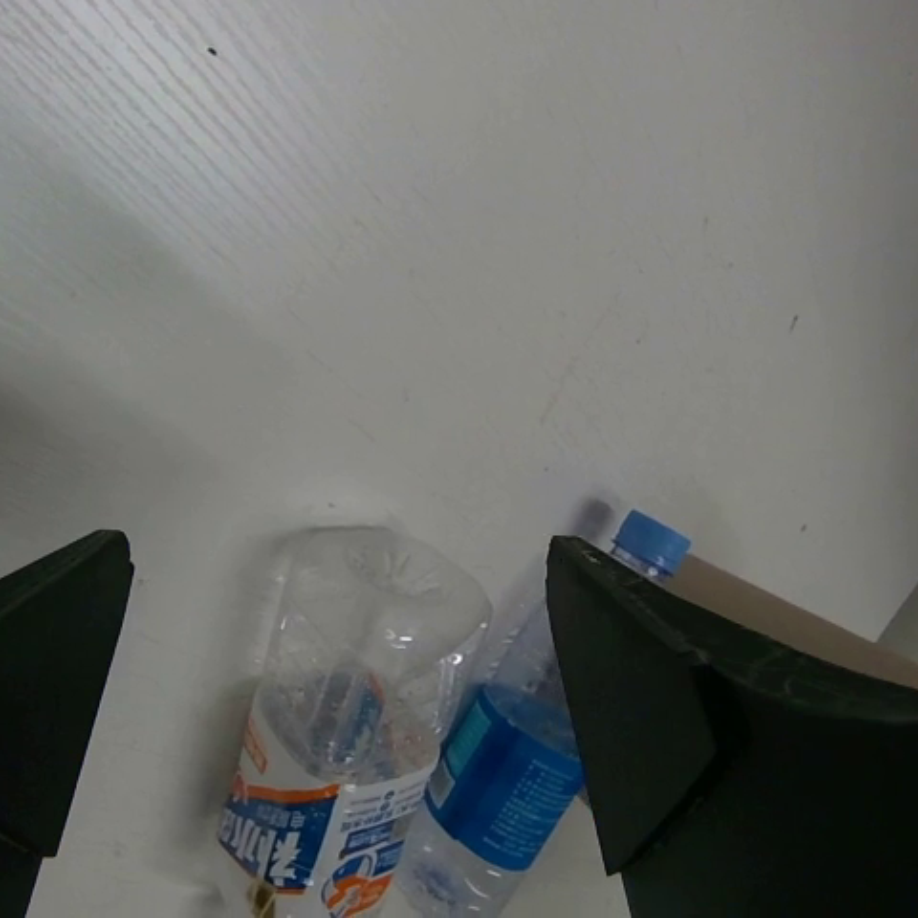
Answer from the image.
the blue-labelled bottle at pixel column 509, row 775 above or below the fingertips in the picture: Below
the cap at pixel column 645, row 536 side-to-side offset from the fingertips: 13.9 cm to the right
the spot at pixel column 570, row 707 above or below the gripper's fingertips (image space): Below
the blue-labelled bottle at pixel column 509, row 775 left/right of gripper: Right
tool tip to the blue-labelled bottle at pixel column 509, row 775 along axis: 2.8 cm
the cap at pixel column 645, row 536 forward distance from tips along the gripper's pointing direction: 11.8 cm
